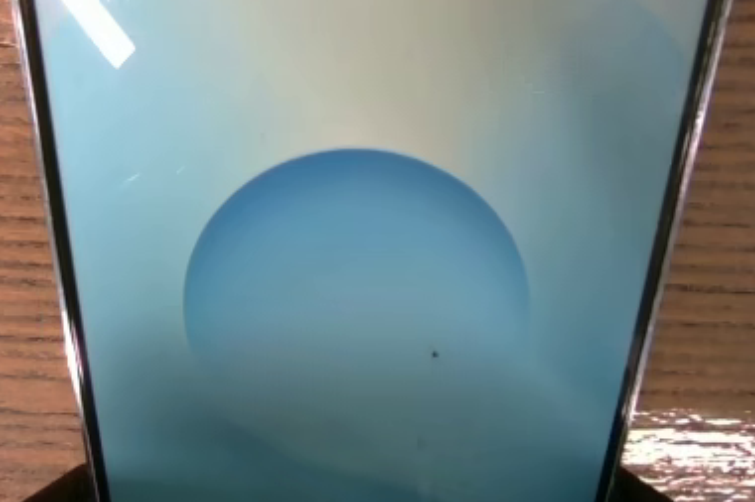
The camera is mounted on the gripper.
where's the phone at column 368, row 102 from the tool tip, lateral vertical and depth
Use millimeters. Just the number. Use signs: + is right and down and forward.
[2, -57, 2]
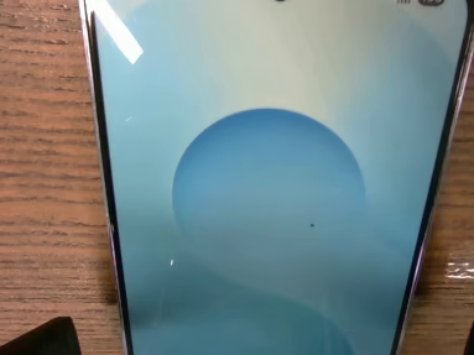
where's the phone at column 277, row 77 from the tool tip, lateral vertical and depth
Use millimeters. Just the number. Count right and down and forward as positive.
[1, -59, 10]
